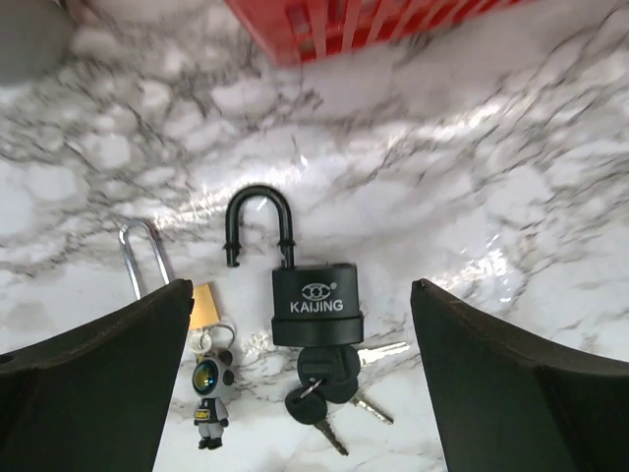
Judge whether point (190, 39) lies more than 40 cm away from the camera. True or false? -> false
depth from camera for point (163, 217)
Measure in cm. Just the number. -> 25.0
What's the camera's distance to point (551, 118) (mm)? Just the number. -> 247
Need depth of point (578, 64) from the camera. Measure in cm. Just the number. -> 24.3
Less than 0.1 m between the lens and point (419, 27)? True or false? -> false
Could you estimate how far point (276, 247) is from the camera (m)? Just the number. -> 0.254
